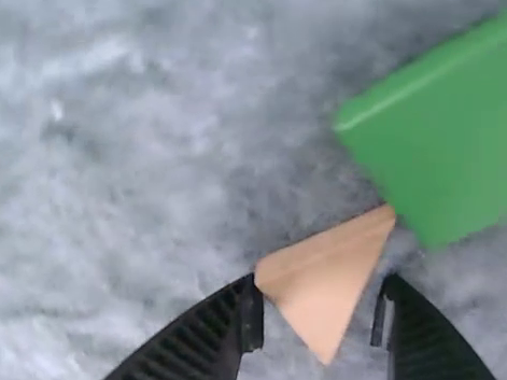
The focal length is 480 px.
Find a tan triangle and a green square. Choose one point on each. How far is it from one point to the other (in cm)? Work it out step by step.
Tan triangle: at (324, 273), depth ≈ 10.6 cm
Green square: at (469, 129), depth ≈ 8.5 cm
Difference across the image ≈ 3.7 cm
Depth difference = 10.6 - 8.5 = 2.1 cm
Total distance = sqrt(difference across the image^2 + depth difference^2) = sqrt(3.7^2 + 2.1^2) = 4.3 cm
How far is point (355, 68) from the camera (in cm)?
8.9
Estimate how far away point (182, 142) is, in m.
0.099
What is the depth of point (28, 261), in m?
0.119
